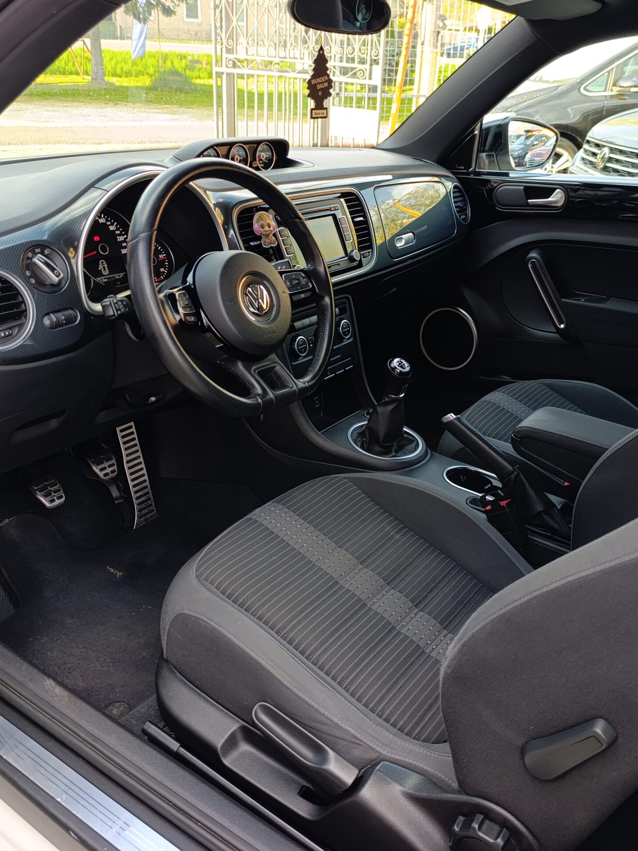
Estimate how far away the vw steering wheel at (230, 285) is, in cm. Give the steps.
Edge pixels: (229, 160), (229, 415)
Actual size: about 36.6 cm
Size in pixels = 415 - 160 = 255 px
Focal length: about 750 px
Distance = focal length * actual size / size in pixels = 750 * 36.6 / 255 = 107.6 cm
